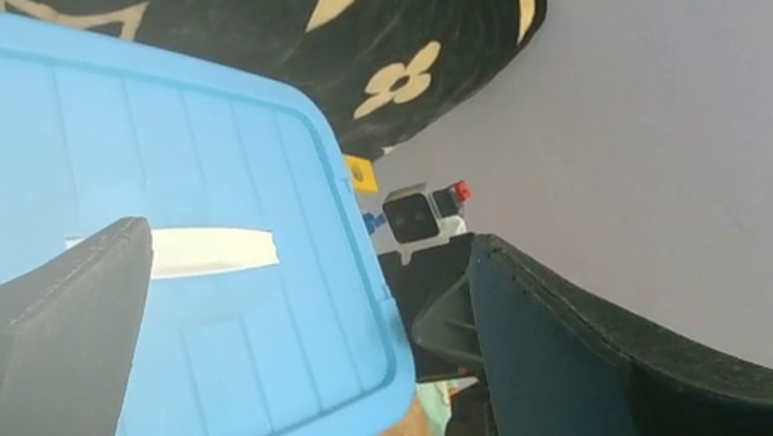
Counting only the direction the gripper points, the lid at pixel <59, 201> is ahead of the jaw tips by 71 mm.
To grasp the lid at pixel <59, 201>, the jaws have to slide left.
